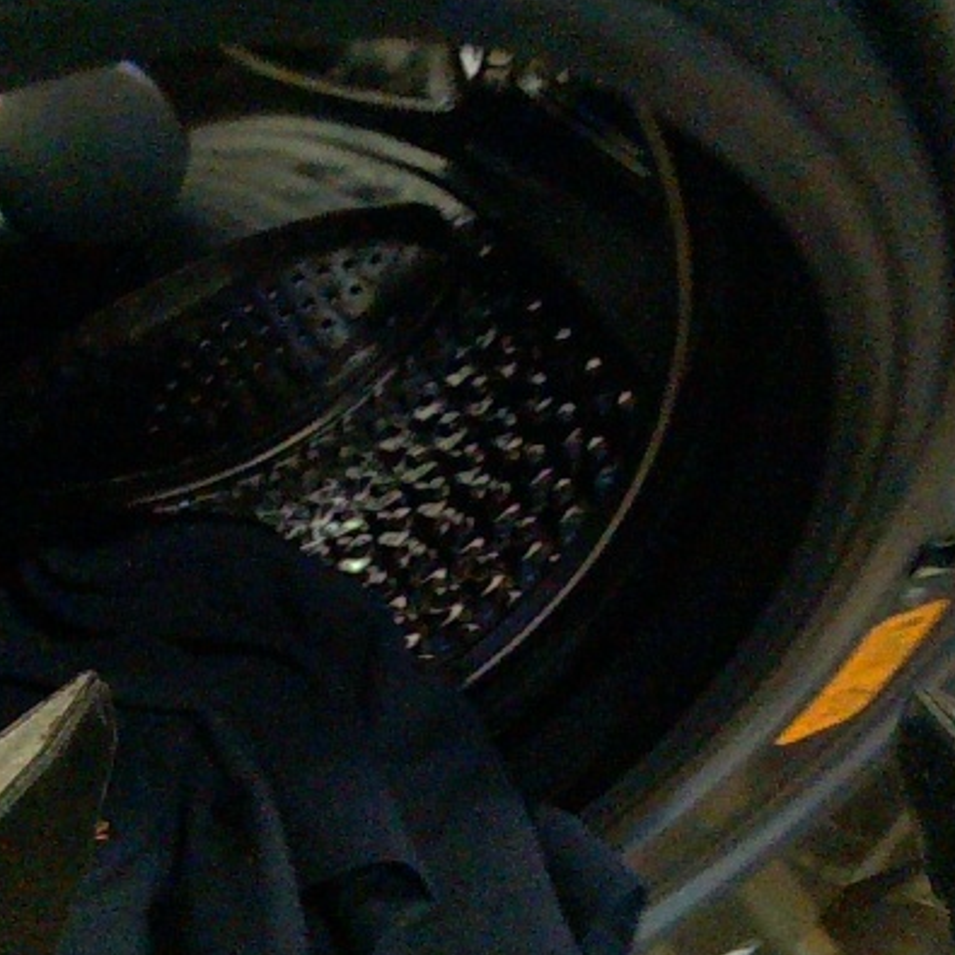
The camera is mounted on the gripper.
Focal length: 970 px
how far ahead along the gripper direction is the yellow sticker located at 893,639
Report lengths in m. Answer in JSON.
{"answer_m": 0.198}
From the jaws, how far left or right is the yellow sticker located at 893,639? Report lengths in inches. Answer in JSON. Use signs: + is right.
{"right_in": 6.5}
